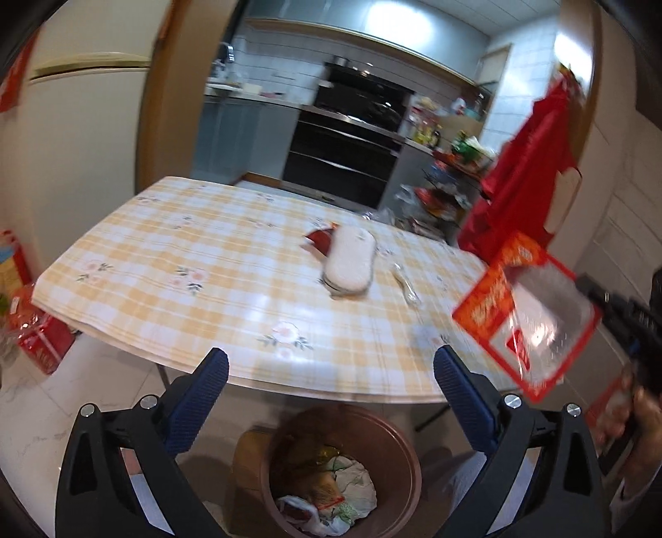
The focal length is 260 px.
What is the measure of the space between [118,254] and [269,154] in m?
1.953

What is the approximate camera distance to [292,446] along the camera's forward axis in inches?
15.27

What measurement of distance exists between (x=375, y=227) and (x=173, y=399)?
74.0 centimetres

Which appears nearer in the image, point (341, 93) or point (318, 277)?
point (318, 277)

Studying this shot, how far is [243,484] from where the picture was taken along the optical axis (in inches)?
16.82

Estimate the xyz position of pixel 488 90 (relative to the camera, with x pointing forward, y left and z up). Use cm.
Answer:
(133.9, -129.5, 150.3)

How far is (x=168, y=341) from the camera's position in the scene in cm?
26.7

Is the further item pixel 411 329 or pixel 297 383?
pixel 411 329

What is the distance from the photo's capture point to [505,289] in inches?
8.59

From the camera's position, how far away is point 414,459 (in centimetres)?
32.8

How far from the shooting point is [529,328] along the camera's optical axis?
19.5cm

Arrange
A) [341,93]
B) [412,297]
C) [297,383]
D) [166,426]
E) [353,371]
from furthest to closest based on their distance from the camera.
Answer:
[341,93] > [412,297] > [353,371] > [297,383] > [166,426]

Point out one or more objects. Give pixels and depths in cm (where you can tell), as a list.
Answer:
- bin [343,467]: 37.3 cm
- checked table [173,265]: 37.3 cm
- red-and-clear wrapper [533,314]

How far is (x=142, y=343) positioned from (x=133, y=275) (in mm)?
137

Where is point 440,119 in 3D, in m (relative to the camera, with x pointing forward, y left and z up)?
(1.937, -1.060, 1.492)

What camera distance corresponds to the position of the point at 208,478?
458mm

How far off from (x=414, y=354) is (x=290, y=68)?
110.11 inches

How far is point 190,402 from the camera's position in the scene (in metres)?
0.071
